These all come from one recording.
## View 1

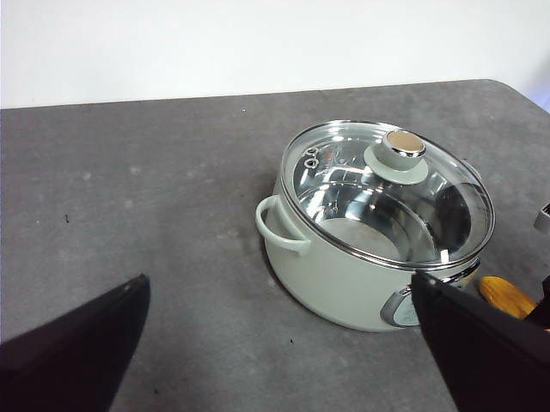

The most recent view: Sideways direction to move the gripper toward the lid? Right
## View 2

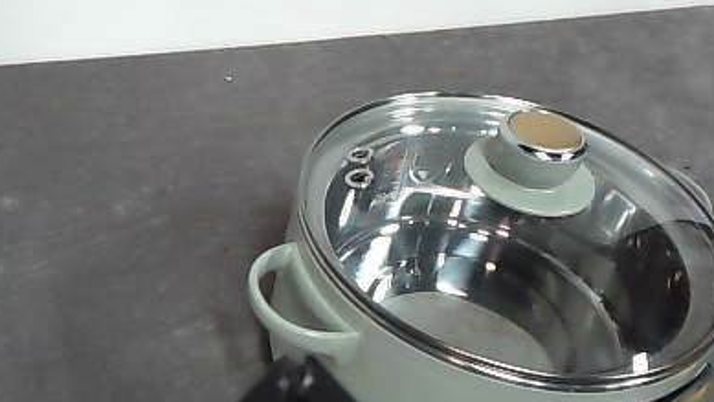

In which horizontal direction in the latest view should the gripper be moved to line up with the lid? Right
